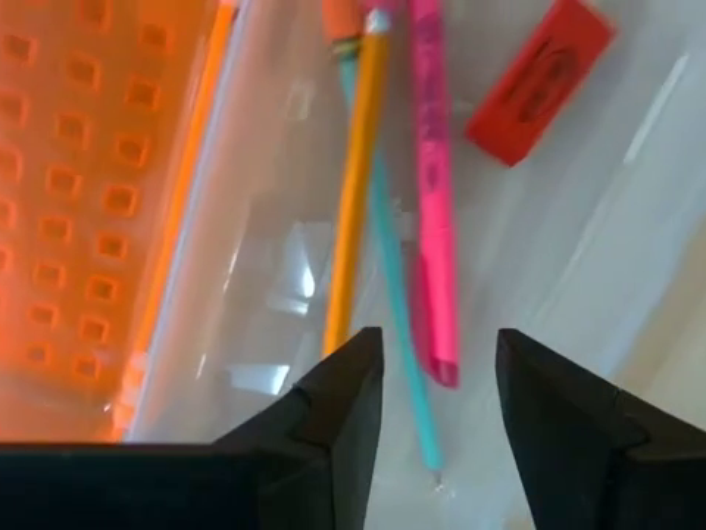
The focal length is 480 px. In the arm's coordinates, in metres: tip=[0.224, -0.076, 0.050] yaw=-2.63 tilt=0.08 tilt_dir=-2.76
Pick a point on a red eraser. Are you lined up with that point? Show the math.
Red eraser: at (540, 81)
Spot straight below the gripper: (422, 268)
Error right in the image ≈ 0.035 m
Error up in the image ≈ 0.058 m
Image right, in the arm's axes = (cos(yaw), sin(yaw)) = (cos(-2.63), sin(-2.63)) = (-0.872, -0.490)
Image up, in the arm's axes = (-sin(yaw), cos(yaw)) = (0.490, -0.872)
Move = error right × image right + error up × image up = 0.035 × (-0.872, -0.490) + 0.058 × (0.490, -0.872) = (-0.002, -0.068) m
Target = tip + move = (0.224, -0.076) + (-0.002, -0.068) = (0.222, -0.144) m
Length of the move = √((-0.002)² + (-0.068)²) = 0.068 m
Lined up (within 0.02 m)? 0.068 ≥ 0.02, so no
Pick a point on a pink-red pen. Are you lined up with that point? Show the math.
Pink-red pen: at (431, 192)
Spot straight below the gripper: (422, 268)
Error right in the image ≈ 0.003 m
Error up in the image ≈ 0.025 m
Image right, in the arm's axes = (cos(yaw), sin(yaw)) = (cos(-2.63), sin(-2.63)) = (-0.872, -0.490)
Image up, in the arm's axes = (-sin(yaw), cos(yaw)) = (0.490, -0.872)
Move = error right × image right + error up × image up = 0.003 × (-0.872, -0.490) + 0.025 × (0.490, -0.872) = (0.010, -0.023) m
Target = tip + move = (0.224, -0.076) + (0.010, -0.023) = (0.234, -0.099) m
Length of the move = √(0.010² + (-0.023)²) = 0.025 m
Lined up (within 0.02 m)? 0.025 ≥ 0.02, so no
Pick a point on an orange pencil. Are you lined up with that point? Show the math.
Orange pencil: at (355, 206)
Spot straight below the gripper: (422, 268)
Error right in the image ≈ -0.022 m
Error up in the image ≈ 0.022 m
Image right, in the arm's axes = (cos(yaw), sin(yaw)) = (cos(-2.63), sin(-2.63)) = (-0.872, -0.490)
Image up, in the arm's axes = (-sin(yaw), cos(yaw)) = (0.490, -0.872)
Move = error right × image right + error up × image up = -0.022 × (-0.872, -0.490) + 0.022 × (0.490, -0.872) = (0.030, -0.008) m
Target = tip + move = (0.224, -0.076) + (0.030, -0.008) = (0.254, -0.084) m
Length of the move = √(0.030² + (-0.008)²) = 0.031 m
Lined up (within 0.02 m)? 0.031 ≥ 0.02, so no
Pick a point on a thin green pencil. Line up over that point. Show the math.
Thin green pencil: at (411, 362)
Spot straight below the gripper: (422, 268)
Error right in the image ≈ -0.003 m
Error up in the image ≈ -0.046 m
Image right, in the arm's axes = (cos(yaw), sin(yaw)) = (cos(-2.63), sin(-2.63)) = (-0.872, -0.490)
Image up, in the arm's axes = (-sin(yaw), cos(yaw)) = (0.490, -0.872)
Move = error right × image right + error up × image up = -0.003 × (-0.872, -0.490) + (-0.046) × (0.490, -0.872) = (-0.020, 0.042) m
Target = tip + move = (0.224, -0.076) + (-0.020, 0.042) = (0.204, -0.034) m
Length of the move = √((-0.020)² + 0.042²) = 0.047 m
Already lined up (within 0.02 m)? 0.047 ≥ 0.02, so no
